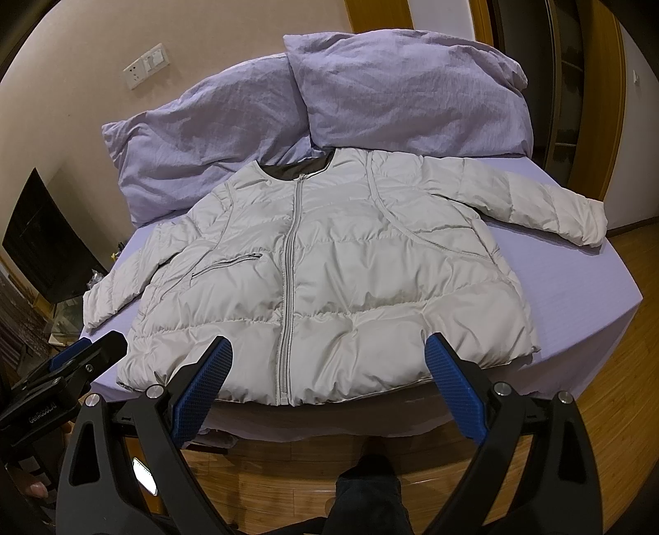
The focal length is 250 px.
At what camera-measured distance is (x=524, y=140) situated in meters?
0.489

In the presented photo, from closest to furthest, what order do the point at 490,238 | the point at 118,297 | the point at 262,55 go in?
1. the point at 490,238
2. the point at 118,297
3. the point at 262,55

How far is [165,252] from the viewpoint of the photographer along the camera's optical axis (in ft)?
1.417

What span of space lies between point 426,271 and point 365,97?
0.419 meters

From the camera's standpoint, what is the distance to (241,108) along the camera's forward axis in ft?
1.634

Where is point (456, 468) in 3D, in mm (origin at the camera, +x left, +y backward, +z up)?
(-469, -638, -740)

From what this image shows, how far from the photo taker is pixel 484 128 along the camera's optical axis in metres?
0.477

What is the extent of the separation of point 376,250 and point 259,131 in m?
0.450

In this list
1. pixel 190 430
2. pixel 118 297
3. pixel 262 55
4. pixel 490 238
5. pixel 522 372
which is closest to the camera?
pixel 190 430

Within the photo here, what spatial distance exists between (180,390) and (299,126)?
654mm

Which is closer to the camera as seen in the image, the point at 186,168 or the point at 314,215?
the point at 314,215

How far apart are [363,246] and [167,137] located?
61.5 centimetres

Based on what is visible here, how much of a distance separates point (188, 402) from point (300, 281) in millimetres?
246

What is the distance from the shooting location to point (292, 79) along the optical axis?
19.65 inches

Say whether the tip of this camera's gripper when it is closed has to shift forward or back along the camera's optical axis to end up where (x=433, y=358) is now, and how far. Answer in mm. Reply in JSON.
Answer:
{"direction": "back", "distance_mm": 21}

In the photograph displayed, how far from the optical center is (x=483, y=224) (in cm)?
33.6

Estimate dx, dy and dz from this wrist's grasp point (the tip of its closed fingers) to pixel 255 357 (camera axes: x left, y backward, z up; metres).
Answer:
(0.079, -0.119, -0.056)

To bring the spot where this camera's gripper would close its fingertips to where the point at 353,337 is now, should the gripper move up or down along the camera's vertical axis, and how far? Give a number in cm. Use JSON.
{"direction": "down", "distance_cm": 3.2}

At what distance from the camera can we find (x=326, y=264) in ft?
1.056

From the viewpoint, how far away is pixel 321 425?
25.2cm

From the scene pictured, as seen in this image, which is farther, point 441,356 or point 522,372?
point 522,372

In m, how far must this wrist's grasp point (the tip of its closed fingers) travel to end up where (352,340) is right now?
0.123

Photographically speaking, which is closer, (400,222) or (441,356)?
(441,356)

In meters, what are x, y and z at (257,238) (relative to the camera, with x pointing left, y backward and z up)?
(0.111, -0.379, 0.047)

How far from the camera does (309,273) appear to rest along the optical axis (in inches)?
12.56

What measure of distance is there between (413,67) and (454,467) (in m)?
1.238

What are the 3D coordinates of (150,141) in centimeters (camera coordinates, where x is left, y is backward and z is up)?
(50.0, -51.4, 35.7)
